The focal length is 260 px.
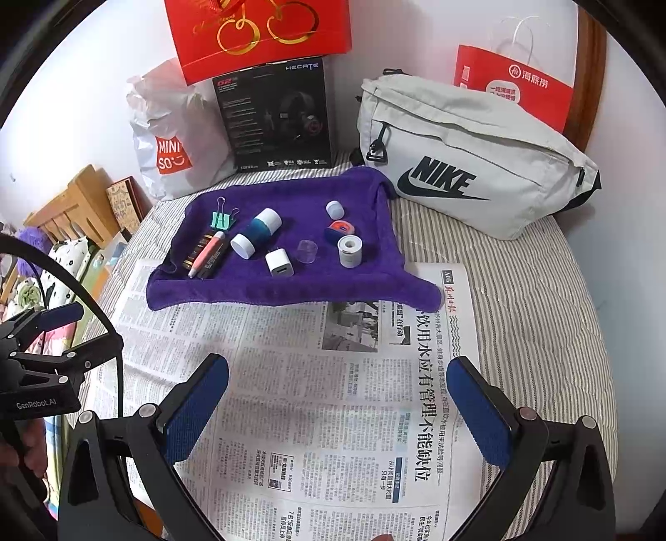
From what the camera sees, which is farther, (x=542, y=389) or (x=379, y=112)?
(x=379, y=112)

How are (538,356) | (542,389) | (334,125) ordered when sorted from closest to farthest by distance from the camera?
(542,389), (538,356), (334,125)

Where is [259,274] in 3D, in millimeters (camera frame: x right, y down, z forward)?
(-105, -12, 332)

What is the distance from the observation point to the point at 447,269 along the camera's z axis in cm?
30.9

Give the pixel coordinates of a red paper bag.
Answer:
(516, 87)

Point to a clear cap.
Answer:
(307, 250)

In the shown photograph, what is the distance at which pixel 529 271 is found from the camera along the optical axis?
0.311m

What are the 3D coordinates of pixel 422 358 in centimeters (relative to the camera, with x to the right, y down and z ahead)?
(8.9, 8.1, 25.5)

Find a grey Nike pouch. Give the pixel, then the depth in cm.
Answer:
(466, 157), 29.4 cm

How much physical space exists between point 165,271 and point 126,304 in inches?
4.53

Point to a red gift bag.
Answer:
[257, 33]

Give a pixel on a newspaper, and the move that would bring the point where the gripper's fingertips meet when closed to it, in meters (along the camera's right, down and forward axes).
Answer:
[290,395], offset (-0.050, 0.078, 0.112)

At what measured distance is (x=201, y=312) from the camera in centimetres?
31.0

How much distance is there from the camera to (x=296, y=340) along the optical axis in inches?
11.05

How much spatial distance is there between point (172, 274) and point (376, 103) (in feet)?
1.321

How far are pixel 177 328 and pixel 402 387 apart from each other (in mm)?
293

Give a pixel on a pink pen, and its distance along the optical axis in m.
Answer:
(207, 252), 0.351 m

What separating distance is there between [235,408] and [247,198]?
0.339 m

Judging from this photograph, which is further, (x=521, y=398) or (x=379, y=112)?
(x=379, y=112)

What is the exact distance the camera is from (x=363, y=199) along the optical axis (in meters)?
0.395

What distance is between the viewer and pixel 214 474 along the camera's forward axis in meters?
0.187

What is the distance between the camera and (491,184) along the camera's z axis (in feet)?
0.955

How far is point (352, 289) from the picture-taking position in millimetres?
286
